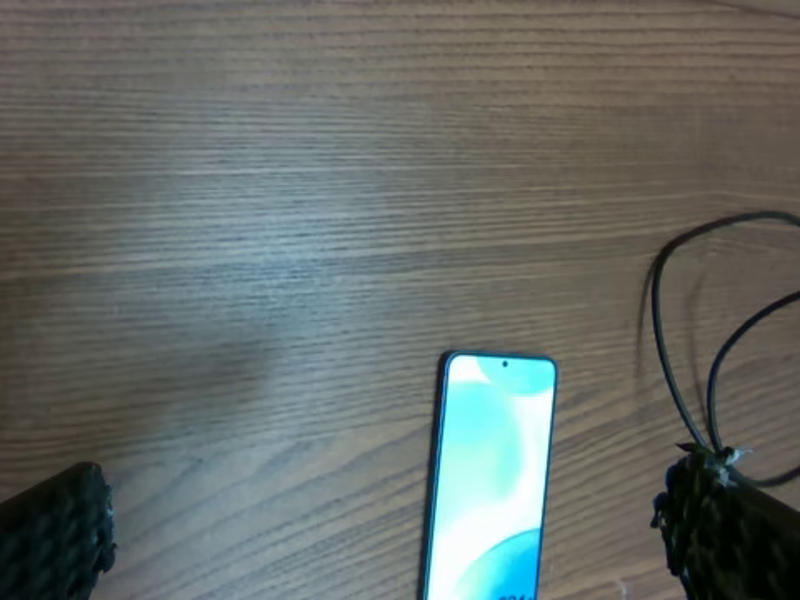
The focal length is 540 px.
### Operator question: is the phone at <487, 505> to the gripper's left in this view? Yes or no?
No

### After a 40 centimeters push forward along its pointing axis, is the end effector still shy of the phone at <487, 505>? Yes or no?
No

